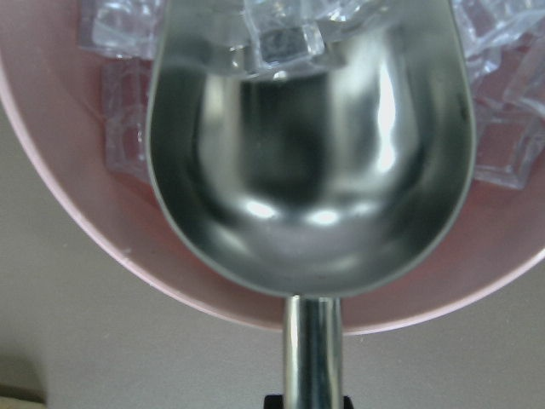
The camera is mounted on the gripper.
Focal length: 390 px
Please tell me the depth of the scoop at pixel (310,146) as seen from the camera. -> That's 126 millimeters.
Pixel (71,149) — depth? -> Pixel (71,149) sits about 133 millimeters away.
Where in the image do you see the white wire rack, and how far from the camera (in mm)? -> I can't see the white wire rack here.
